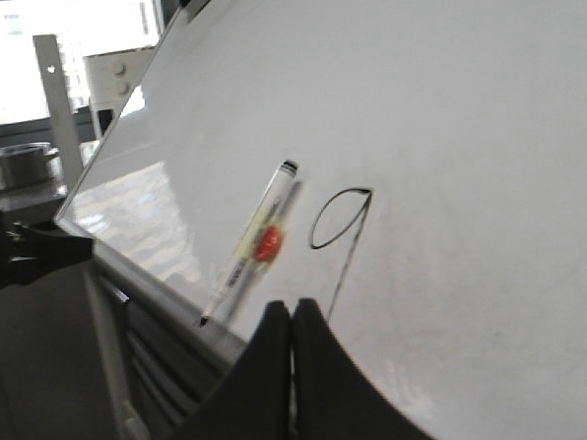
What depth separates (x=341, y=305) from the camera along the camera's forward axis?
1.006ft

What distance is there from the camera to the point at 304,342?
9.0 cm

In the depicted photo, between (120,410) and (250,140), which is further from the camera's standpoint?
(120,410)

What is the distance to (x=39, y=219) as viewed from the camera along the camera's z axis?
1002mm

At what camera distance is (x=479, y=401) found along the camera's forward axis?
227mm

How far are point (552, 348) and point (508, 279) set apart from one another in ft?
0.12

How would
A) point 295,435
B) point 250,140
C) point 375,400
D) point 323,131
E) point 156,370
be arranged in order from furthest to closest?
point 156,370
point 250,140
point 323,131
point 295,435
point 375,400

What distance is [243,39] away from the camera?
1.990 ft

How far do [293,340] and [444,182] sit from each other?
0.736 feet

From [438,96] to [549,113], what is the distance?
78mm

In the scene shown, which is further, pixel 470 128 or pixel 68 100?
pixel 68 100

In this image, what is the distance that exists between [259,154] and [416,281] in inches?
9.00

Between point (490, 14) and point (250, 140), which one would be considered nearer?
point (490, 14)

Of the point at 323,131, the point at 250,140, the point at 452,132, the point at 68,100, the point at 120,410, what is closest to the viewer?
the point at 452,132

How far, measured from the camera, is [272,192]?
1.238ft

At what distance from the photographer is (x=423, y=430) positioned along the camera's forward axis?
0.24m

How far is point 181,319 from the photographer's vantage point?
1.383 ft

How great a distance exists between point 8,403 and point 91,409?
177mm

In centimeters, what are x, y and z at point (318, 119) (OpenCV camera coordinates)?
(2.2, -8.7, 41.2)

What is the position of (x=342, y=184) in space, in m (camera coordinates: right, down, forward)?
(0.036, -0.026, 0.354)

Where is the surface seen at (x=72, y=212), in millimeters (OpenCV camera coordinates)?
(-370, -13, 809)

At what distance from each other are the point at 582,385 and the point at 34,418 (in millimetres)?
1187

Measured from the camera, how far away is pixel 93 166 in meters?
0.84
